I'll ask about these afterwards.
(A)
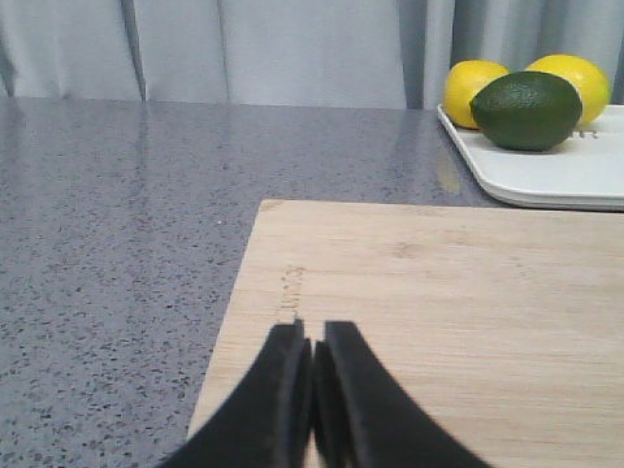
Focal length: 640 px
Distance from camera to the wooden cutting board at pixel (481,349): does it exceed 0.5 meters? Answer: nope
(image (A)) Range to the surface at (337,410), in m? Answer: around 0.096 meters
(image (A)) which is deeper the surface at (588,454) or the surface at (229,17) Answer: the surface at (229,17)
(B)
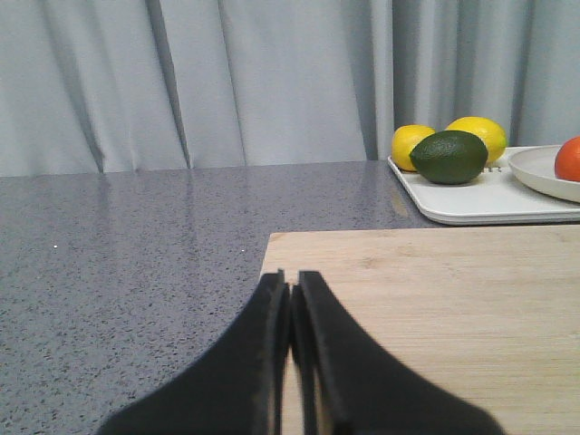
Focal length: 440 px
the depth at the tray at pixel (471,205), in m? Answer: around 0.471 meters
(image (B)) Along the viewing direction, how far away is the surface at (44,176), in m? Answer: around 0.714 meters
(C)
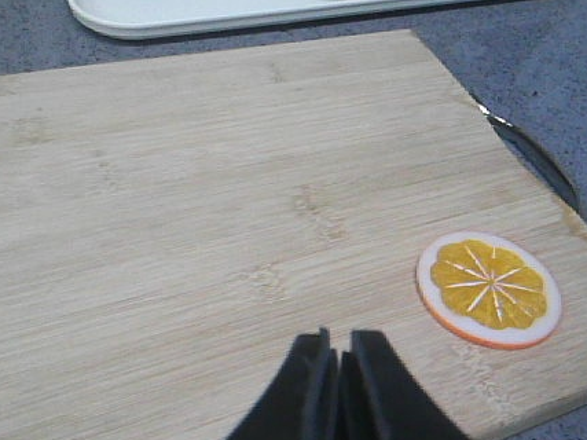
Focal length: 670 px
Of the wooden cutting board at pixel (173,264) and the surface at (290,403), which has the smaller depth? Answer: the surface at (290,403)
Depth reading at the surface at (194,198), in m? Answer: around 0.291 meters
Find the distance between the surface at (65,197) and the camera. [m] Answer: around 0.284 meters
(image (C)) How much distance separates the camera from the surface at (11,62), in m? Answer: around 0.369 meters
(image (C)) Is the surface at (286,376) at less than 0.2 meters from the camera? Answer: yep
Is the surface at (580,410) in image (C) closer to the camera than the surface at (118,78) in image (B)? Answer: yep
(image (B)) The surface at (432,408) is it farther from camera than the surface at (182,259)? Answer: nope
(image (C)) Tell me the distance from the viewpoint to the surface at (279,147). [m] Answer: around 0.319 meters
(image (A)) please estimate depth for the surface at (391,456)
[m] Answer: around 0.074 meters
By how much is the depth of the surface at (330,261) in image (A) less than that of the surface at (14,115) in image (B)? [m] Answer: 0.362 meters
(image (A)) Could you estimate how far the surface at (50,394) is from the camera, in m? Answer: around 0.242 meters
